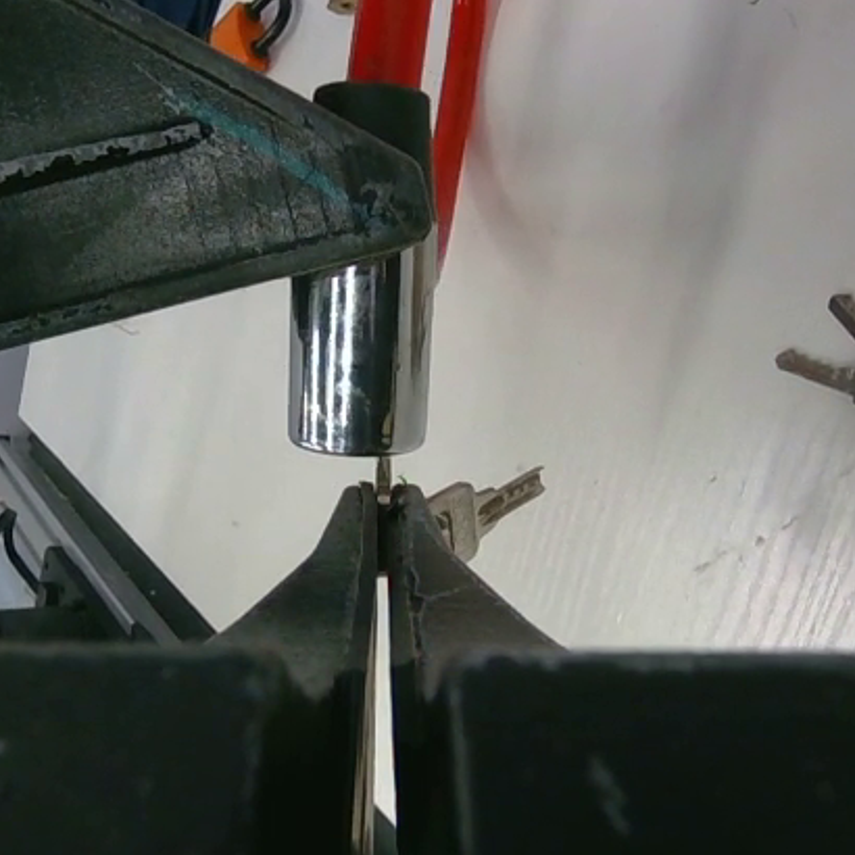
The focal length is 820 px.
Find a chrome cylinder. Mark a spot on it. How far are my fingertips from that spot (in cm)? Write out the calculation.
Where the fingertips would meet: at (386, 499), depth ≈ 14.9 cm
Chrome cylinder: at (361, 320), depth ≈ 13.0 cm
Ahead = object depth - fingertip depth = 13.0 - 14.9 = -1.9 cm
Right of the fingertips ≈ -0.4 cm
Down from the fingertips ≈ -3.1 cm
Straight-line distance = sqrt(ahead^2 + right^2 + down^2) = sqrt((-1.9)^2 + (-0.4)^2 + (-3.1)^2) = 3.7 cm
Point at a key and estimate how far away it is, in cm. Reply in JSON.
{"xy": [468, 514], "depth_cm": 16.3}
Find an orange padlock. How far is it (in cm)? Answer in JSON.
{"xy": [240, 34], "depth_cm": 42.3}
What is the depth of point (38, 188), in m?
0.12
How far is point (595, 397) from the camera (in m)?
0.26
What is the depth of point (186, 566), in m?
0.46
